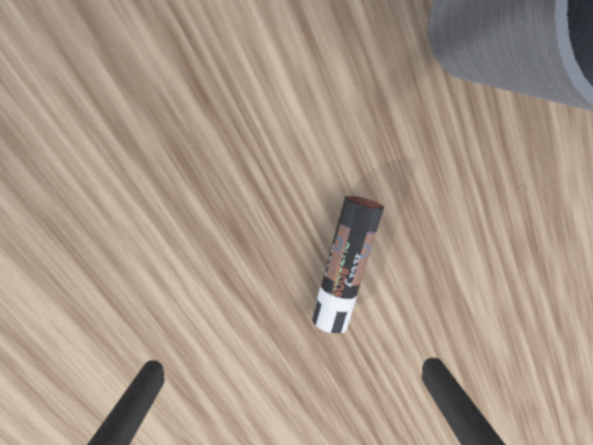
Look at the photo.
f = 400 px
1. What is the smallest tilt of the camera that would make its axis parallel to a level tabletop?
69 deg
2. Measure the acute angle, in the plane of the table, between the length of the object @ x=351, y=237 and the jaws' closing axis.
77 deg
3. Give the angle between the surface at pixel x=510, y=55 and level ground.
83 deg
